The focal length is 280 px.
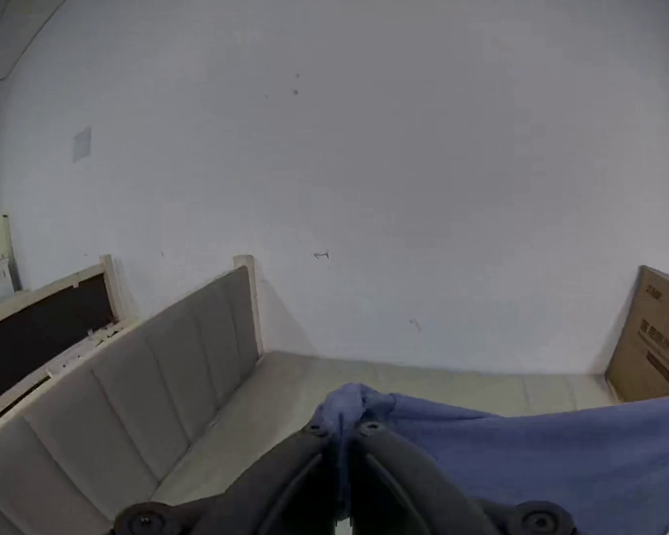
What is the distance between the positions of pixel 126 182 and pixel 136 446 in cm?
110.3

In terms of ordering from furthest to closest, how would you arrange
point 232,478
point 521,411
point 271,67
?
point 271,67, point 521,411, point 232,478

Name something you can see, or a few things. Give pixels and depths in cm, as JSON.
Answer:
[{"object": "padded headboard", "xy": [158, 379], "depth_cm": 51.4}]

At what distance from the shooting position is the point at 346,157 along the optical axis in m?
0.825

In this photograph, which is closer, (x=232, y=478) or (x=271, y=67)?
(x=232, y=478)

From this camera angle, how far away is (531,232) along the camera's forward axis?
29.37 inches

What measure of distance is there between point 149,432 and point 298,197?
2.581ft

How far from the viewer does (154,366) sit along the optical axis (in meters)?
0.507

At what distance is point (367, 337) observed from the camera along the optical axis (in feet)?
3.190

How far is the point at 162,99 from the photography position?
87.1 centimetres

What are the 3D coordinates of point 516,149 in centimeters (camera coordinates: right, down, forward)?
(54.9, -37.9, 69.0)

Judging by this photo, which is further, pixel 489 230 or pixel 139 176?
pixel 139 176

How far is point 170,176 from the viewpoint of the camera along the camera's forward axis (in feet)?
3.149

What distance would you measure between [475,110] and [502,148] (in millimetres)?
139

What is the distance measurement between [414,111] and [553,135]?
0.458 metres

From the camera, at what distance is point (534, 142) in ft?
2.188

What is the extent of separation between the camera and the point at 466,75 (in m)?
0.663

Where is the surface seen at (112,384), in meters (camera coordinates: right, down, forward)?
(-0.428, 0.209, 0.389)
